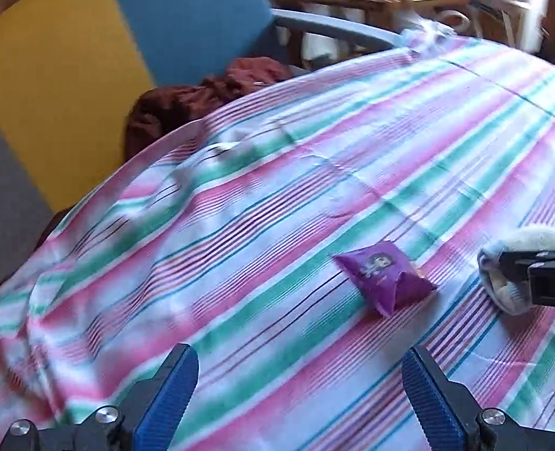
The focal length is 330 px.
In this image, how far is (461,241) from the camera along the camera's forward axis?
0.235 meters

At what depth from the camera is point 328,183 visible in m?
0.301

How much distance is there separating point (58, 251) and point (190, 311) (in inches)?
10.44

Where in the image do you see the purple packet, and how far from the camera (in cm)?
(382, 278), 19.3 cm

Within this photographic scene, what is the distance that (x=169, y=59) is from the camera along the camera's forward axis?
704mm

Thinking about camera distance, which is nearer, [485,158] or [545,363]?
[545,363]

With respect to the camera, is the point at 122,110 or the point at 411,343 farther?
the point at 122,110

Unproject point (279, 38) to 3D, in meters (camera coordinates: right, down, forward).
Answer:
(-0.002, -0.532, 0.821)

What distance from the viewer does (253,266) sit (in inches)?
10.01

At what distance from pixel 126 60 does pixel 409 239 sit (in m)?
0.739

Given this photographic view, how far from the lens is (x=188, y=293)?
24.8cm

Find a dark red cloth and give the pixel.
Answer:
(204,99)

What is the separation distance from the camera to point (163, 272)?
0.255m

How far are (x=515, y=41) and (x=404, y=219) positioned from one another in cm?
203.6

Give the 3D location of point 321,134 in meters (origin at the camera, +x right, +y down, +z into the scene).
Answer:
(0.048, -0.101, 0.350)

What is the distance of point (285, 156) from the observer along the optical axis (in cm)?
33.4

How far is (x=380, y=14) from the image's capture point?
28.04 inches

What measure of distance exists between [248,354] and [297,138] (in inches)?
9.13

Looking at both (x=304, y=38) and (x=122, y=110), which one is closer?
(x=122, y=110)
